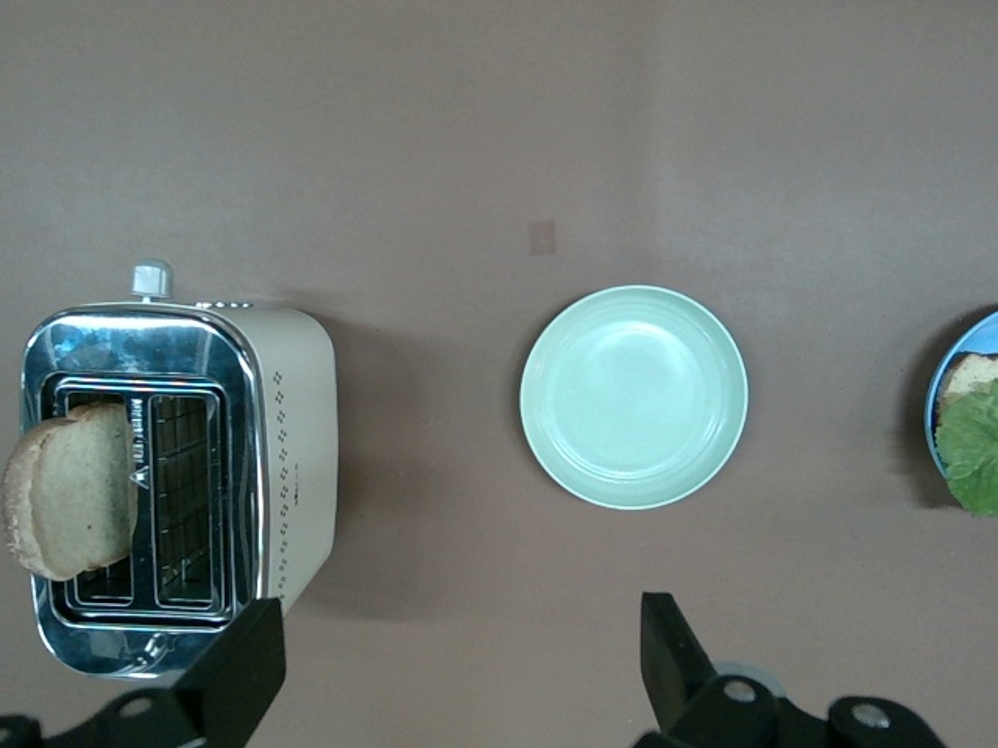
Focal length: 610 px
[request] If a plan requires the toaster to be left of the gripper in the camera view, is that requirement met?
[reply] yes
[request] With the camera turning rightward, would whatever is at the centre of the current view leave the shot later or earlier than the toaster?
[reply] later
